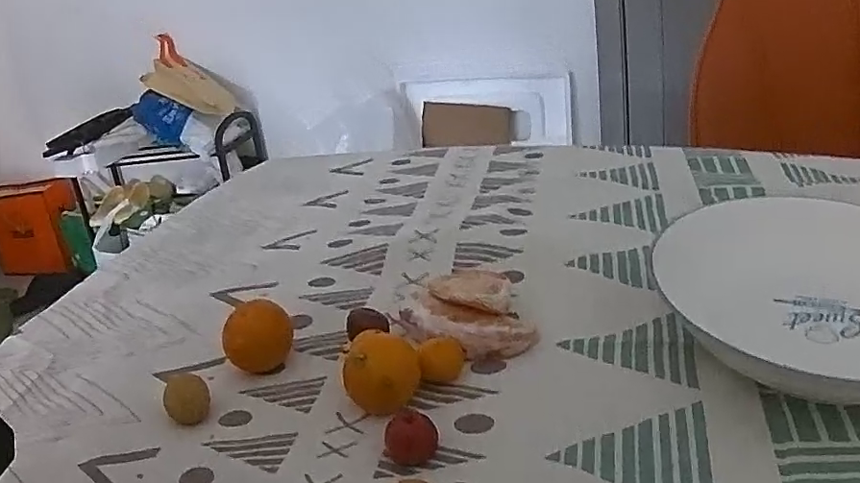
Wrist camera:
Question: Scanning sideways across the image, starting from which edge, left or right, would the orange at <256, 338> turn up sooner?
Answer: left

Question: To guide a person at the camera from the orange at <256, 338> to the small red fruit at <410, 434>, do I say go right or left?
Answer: right

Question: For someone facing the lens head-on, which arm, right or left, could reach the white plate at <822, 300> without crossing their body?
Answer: left

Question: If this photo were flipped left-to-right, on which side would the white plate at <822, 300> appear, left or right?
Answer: left

